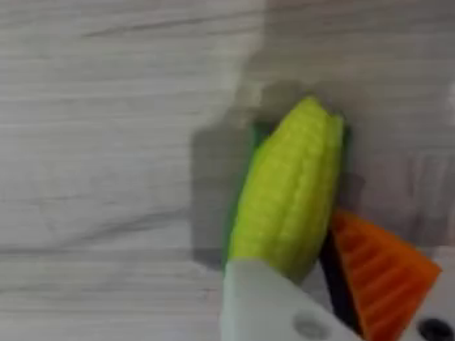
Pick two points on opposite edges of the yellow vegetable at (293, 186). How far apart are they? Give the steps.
Real size ≈ 3.5 cm
Endpoints: (248, 173), (334, 199)
Apparent size = √((334 − 248)² + (199 − 173)²) = 90 px
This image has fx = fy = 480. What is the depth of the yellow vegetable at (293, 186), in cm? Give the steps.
Depth = focal length × real size ÷ apparent size = 480 × 3.5 ÷ 90 = 18.7 cm
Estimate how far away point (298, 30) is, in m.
0.162
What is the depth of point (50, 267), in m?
0.219
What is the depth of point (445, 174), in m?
0.189
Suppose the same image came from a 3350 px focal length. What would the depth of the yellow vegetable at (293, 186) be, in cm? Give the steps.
Depth = focal length × real size ÷ apparent size = 3350 × 3.5 ÷ 90 = 130.3 cm
